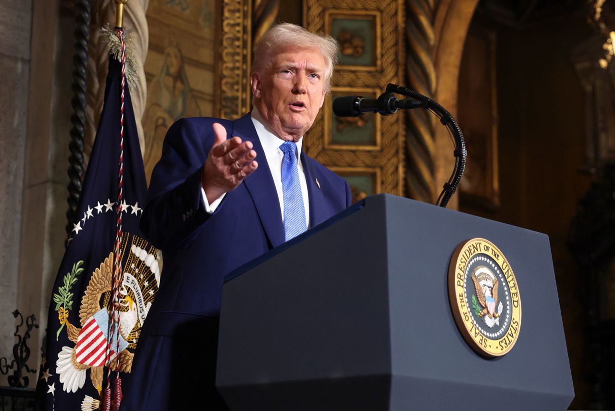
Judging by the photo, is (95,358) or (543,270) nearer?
(543,270)

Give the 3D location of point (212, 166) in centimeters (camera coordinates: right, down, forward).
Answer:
(-20, -8, 352)

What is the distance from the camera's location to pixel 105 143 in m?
6.61

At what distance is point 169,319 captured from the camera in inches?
152

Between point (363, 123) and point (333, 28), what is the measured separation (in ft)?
2.33

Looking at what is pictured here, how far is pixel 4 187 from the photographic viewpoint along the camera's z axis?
313 inches

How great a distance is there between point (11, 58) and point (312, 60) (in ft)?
12.3

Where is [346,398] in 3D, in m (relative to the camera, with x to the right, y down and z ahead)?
(0.07, 0.33, 2.91)

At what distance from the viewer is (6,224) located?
789 cm

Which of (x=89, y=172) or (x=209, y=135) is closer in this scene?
(x=209, y=135)

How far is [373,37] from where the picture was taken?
11.4m

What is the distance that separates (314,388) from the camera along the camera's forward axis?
302 cm

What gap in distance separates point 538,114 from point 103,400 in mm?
14215

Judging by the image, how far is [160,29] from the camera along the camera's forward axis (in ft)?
30.9

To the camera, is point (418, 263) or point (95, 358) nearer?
point (418, 263)

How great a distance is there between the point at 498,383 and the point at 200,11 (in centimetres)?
702

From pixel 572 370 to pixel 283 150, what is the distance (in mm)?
13537

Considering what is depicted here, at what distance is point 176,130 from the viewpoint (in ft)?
14.5

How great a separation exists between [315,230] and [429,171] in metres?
7.72

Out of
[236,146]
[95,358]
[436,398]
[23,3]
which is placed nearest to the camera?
[436,398]

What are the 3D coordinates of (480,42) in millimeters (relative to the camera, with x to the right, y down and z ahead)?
(1783, -1674, 17625)

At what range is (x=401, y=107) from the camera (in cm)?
407

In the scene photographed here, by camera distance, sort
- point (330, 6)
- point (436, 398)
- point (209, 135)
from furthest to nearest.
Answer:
1. point (330, 6)
2. point (209, 135)
3. point (436, 398)
